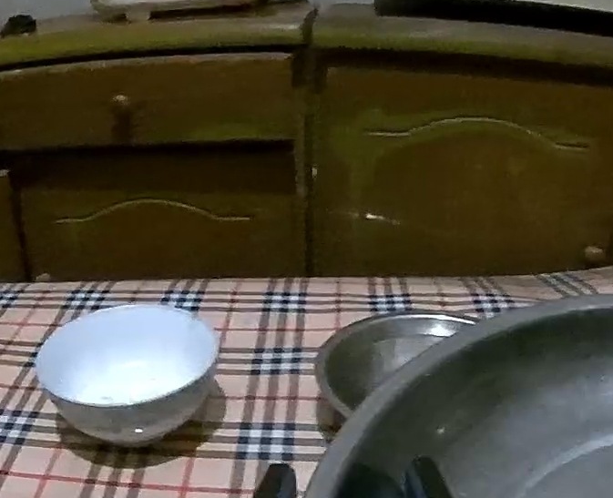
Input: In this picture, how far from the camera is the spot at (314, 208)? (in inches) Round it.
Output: 33 in
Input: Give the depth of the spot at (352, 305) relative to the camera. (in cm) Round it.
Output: 65 cm
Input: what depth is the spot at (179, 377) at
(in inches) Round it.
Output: 20 in
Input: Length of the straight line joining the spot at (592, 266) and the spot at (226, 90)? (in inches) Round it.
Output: 20 in
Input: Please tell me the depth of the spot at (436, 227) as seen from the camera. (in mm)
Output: 820 mm
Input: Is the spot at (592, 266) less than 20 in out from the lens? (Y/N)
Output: N
